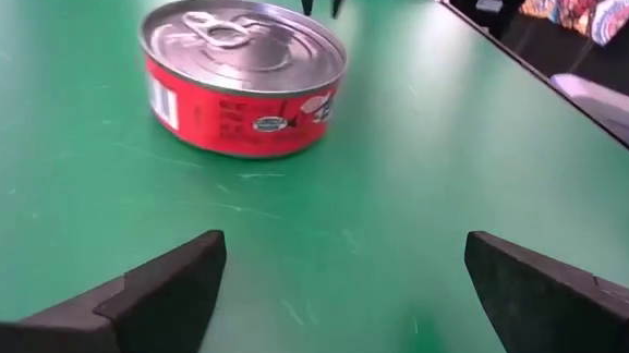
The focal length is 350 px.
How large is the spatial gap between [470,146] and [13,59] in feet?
0.715

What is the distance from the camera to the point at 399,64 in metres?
0.242

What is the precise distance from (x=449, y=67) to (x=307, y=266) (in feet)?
0.681

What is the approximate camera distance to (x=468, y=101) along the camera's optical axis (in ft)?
0.734

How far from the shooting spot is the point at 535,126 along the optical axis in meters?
0.220

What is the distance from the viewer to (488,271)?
0.094m

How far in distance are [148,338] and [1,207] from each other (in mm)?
75

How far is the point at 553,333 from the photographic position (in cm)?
7.2

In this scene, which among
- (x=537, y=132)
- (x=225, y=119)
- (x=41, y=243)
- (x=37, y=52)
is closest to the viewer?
(x=41, y=243)

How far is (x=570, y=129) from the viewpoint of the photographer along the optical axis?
22.9 cm

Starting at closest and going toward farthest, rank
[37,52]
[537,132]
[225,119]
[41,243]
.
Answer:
[41,243] < [225,119] < [37,52] < [537,132]

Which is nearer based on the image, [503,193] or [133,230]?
[133,230]

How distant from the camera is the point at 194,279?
85 mm

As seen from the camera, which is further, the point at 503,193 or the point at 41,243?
the point at 503,193

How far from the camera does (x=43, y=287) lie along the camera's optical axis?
0.091m

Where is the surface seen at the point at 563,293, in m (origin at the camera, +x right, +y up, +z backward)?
(0.050, -0.023, -0.069)

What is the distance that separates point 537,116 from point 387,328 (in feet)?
0.658

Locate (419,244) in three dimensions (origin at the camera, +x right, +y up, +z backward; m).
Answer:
(0.038, -0.025, -0.129)

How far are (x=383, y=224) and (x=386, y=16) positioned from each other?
23.9cm

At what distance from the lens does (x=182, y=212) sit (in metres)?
0.116

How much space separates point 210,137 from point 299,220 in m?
0.047

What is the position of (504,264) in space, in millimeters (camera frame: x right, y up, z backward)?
(47, -22, -87)

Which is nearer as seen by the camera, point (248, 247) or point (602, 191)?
point (248, 247)
